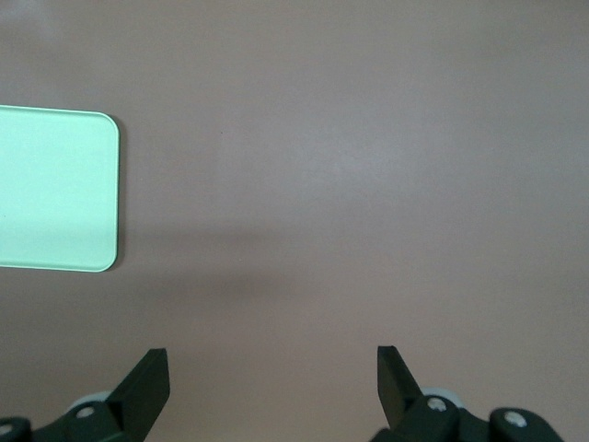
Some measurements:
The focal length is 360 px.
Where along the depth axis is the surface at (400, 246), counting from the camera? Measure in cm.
61.2

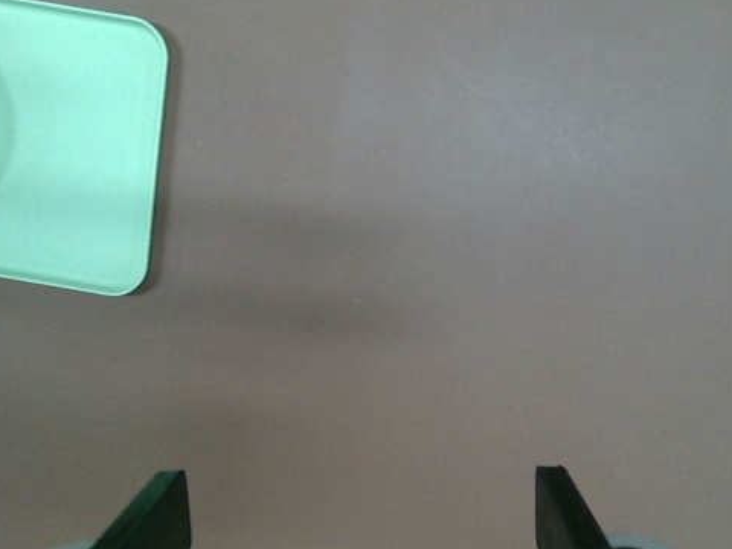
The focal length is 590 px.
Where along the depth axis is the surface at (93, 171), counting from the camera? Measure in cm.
58.3

